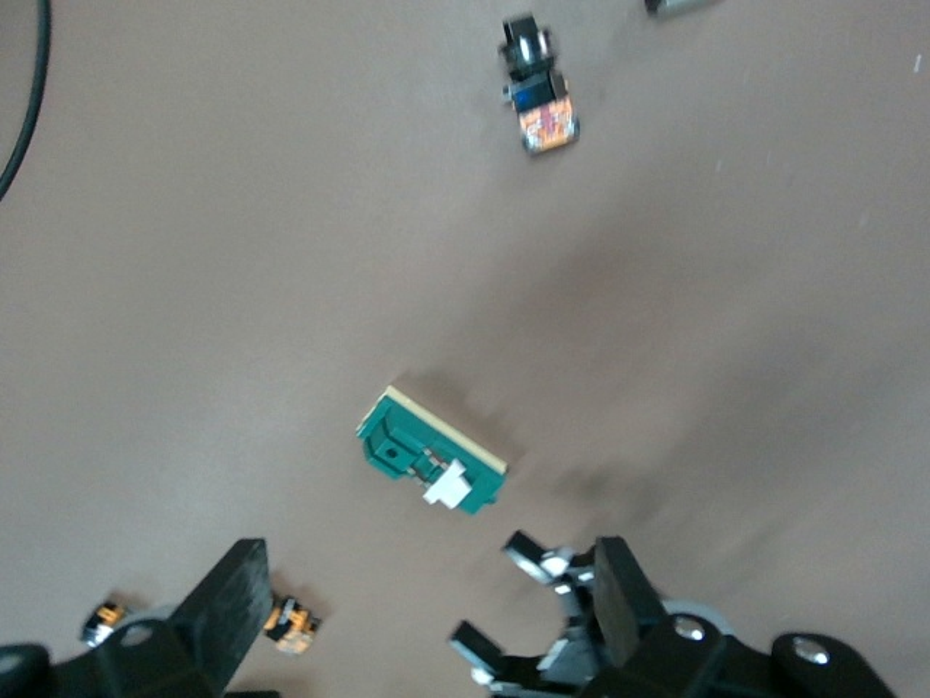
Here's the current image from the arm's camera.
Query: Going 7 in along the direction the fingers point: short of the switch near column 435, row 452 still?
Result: Yep.
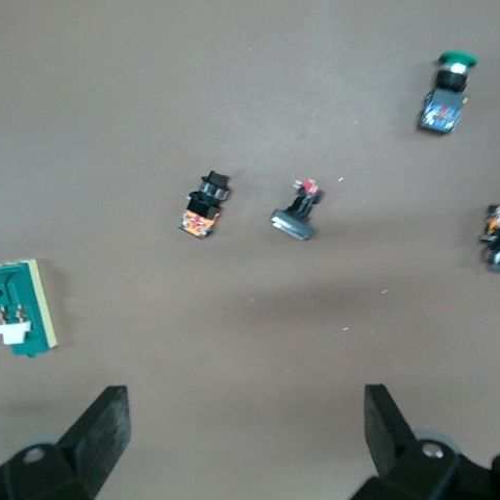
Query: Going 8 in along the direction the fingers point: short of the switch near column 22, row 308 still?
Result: Yep.
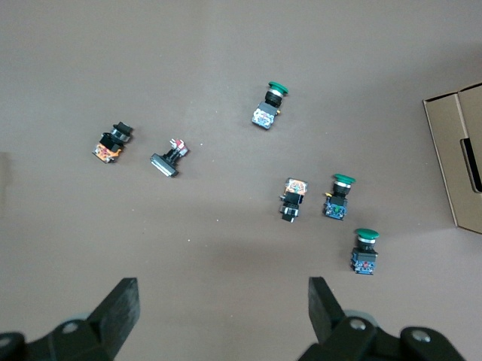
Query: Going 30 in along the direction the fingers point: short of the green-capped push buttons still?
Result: Nope.
